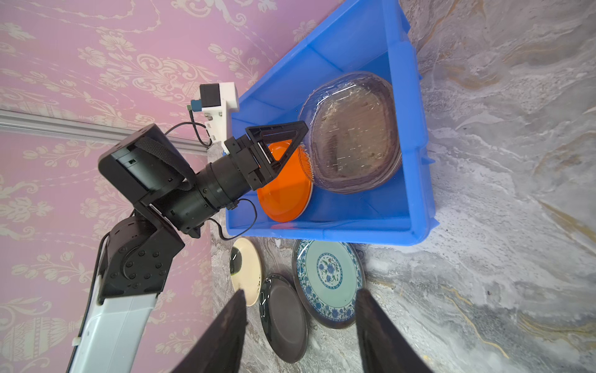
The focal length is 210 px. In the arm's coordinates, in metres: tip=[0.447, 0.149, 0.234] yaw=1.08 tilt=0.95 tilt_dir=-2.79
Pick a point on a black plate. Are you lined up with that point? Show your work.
Black plate: at (280, 305)
Spot straight below the gripper: (434, 244)
Error right in the picture ≈ -0.282 m
Error up in the picture ≈ -0.149 m
Picture right, in the arm's axes = (cos(yaw), sin(yaw)) = (cos(1.08), sin(1.08)) = (0.471, 0.882)
Picture up, in the arm's axes = (-sin(yaw), cos(yaw)) = (-0.882, 0.471)
Move = error right × picture right + error up × picture up = -0.282 × (0.471, 0.882) + (-0.149) × (-0.882, 0.471) = (-0.001, -0.319) m
New position = tip + move = (0.447, 0.149) + (-0.001, -0.319) = (0.446, -0.170) m
Distance to move = √((-0.001)² + (-0.319)²) = 0.319 m
Lined up (within 0.02 m)? 0.319 ≥ 0.02, so no
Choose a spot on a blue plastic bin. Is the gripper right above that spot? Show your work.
Blue plastic bin: at (361, 39)
Spot straight below the gripper: (434, 244)
Error right in the picture ≈ -0.054 m
Error up in the picture ≈ 0.241 m
Picture right, in the arm's axes = (cos(yaw), sin(yaw)) = (cos(1.08), sin(1.08)) = (0.471, 0.882)
Picture up, in the arm's axes = (-sin(yaw), cos(yaw)) = (-0.882, 0.471)
Move = error right × picture right + error up × picture up = -0.054 × (0.471, 0.882) + 0.241 × (-0.882, 0.471) = (-0.238, 0.066) m
New position = tip + move = (0.447, 0.149) + (-0.238, 0.066) = (0.209, 0.215) m
Distance to move = √((-0.238)² + 0.066²) = 0.247 m
Lined up (within 0.02 m)? 0.247 ≥ 0.02, so no
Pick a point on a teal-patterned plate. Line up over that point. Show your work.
Teal-patterned plate: at (326, 263)
Spot straight below the gripper: (434, 244)
Error right in the picture ≈ -0.163 m
Error up in the picture ≈ -0.049 m
Picture right, in the arm's axes = (cos(yaw), sin(yaw)) = (cos(1.08), sin(1.08)) = (0.471, 0.882)
Picture up, in the arm's axes = (-sin(yaw), cos(yaw)) = (-0.882, 0.471)
Move = error right × picture right + error up × picture up = -0.163 × (0.471, 0.882) + (-0.049) × (-0.882, 0.471) = (-0.034, -0.167) m
New position = tip + move = (0.447, 0.149) + (-0.034, -0.167) = (0.413, -0.018) m
Distance to move = √((-0.034)² + (-0.167)²) = 0.170 m
Lined up before moving (within 0.02 m)? 0.170 ≥ 0.02, so no
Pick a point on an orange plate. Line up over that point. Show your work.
Orange plate: at (284, 197)
Spot straight below the gripper: (434, 244)
Error right in the picture ≈ -0.248 m
Error up in the picture ≈ 0.058 m
Picture right, in the arm's axes = (cos(yaw), sin(yaw)) = (cos(1.08), sin(1.08)) = (0.471, 0.882)
Picture up, in the arm's axes = (-sin(yaw), cos(yaw)) = (-0.882, 0.471)
Move = error right × picture right + error up × picture up = -0.248 × (0.471, 0.882) + 0.058 × (-0.882, 0.471) = (-0.168, -0.191) m
New position = tip + move = (0.447, 0.149) + (-0.168, -0.191) = (0.279, -0.042) m
Distance to move = √((-0.168)² + (-0.191)²) = 0.254 m
Lined up before moving (within 0.02 m)? 0.254 ≥ 0.02, so no
